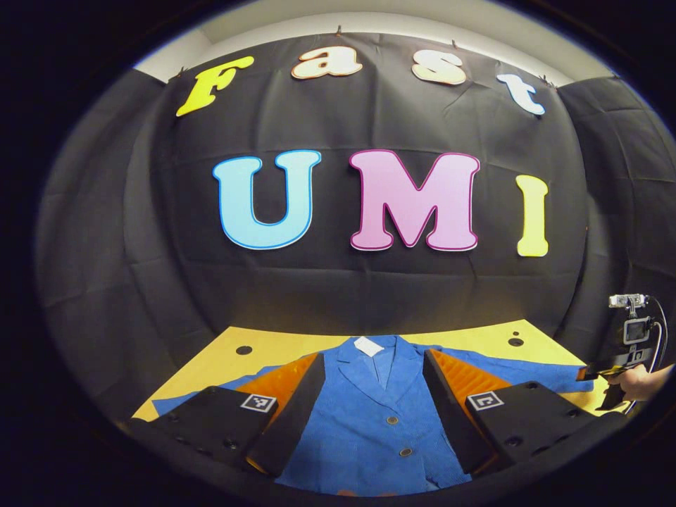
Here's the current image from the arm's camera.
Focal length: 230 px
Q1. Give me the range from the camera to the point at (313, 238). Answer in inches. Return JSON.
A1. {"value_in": 24.5}

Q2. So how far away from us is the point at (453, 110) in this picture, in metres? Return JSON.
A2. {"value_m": 0.476}

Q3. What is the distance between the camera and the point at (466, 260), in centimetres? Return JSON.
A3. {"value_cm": 57.5}

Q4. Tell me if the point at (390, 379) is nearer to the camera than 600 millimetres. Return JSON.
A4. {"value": true}

